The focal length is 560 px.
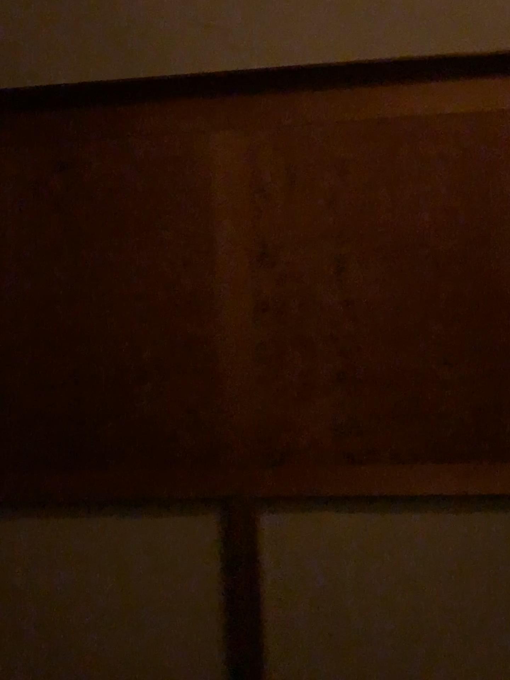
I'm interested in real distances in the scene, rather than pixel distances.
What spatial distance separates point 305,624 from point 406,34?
1.96m

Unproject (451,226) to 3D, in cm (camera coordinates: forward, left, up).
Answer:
(181, -63, 34)

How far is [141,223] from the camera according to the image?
73.1 inches

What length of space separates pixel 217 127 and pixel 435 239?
79 centimetres

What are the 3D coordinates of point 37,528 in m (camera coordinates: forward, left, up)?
(1.91, 0.73, -0.66)

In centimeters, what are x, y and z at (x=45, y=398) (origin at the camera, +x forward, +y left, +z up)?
(188, 69, -22)

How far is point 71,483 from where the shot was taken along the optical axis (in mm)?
1879

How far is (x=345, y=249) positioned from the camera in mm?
1827

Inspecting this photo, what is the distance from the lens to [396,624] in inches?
72.7

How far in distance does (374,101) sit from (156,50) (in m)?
0.74

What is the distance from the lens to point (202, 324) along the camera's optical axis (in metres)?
1.85

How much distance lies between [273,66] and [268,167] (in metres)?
0.34

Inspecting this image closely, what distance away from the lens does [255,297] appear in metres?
1.84

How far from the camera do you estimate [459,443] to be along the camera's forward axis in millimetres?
1809

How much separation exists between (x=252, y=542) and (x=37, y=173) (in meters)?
1.42

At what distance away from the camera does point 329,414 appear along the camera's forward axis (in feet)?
6.01

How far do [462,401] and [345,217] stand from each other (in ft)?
2.29

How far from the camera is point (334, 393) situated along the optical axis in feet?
6.01
